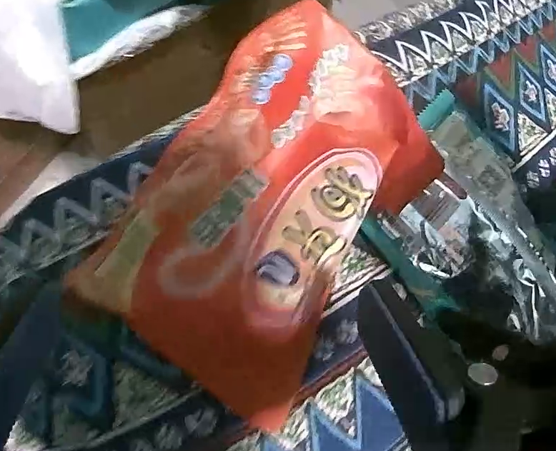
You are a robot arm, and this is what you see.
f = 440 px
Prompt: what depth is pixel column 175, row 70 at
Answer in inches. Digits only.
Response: 12.2

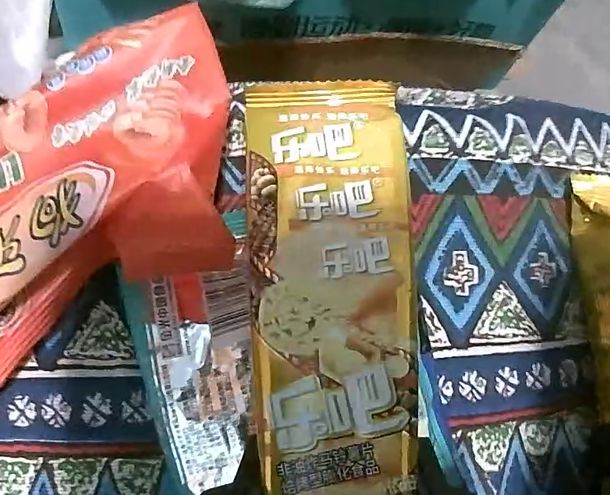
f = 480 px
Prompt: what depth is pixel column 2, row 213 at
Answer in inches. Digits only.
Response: 4.9

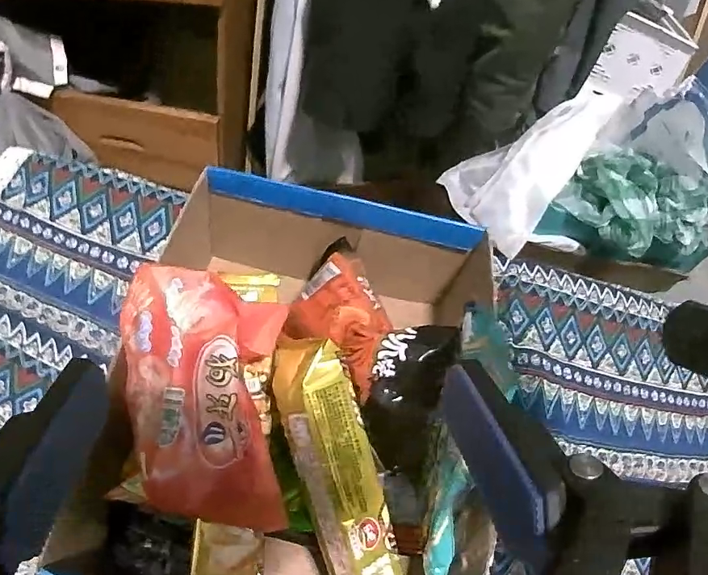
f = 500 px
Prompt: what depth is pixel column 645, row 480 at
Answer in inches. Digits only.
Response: 15.7

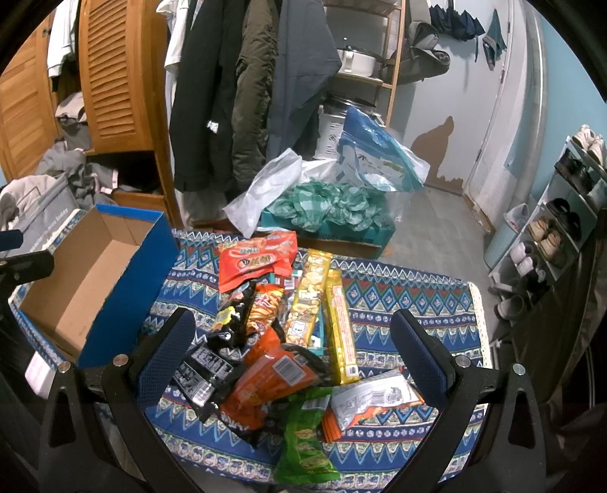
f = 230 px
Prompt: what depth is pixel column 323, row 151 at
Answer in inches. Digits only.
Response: 29.1

